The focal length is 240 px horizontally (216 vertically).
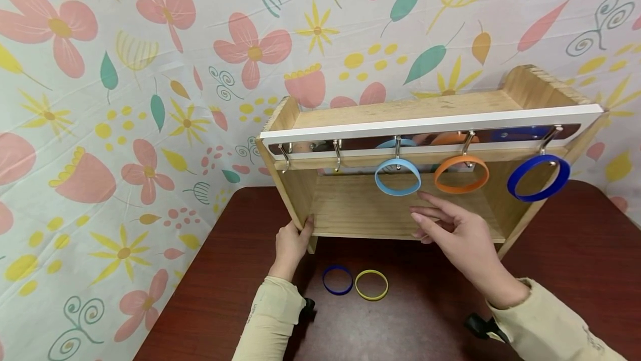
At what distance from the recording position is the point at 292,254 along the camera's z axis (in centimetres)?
46.7

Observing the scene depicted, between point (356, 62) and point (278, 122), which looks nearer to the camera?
point (278, 122)

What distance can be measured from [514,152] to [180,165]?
0.681 metres

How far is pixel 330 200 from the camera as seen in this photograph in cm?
58.1

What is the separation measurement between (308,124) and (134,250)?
443 mm

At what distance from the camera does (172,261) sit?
56.5 cm

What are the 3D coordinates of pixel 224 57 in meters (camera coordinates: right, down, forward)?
(-0.189, -0.270, 0.464)

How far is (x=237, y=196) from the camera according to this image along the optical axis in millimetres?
890

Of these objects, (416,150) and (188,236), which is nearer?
(416,150)

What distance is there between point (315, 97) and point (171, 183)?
1.381ft

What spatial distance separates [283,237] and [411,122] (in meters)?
0.352

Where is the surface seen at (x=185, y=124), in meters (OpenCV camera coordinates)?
(-0.354, -0.164, 0.614)

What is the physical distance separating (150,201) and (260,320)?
366 millimetres

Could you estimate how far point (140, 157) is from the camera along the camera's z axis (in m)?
0.502

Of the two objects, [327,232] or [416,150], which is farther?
[327,232]

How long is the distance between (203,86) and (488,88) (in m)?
0.593

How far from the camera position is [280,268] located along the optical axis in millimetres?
447

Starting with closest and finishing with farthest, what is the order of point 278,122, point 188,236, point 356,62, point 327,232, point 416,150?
point 416,150, point 278,122, point 356,62, point 327,232, point 188,236

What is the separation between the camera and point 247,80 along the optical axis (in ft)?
1.628

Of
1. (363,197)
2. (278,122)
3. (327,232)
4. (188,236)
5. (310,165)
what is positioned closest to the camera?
(310,165)

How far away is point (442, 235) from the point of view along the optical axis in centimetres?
32.1

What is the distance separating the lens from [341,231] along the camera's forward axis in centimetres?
50.3

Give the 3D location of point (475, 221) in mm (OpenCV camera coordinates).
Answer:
(196, 57, 310)
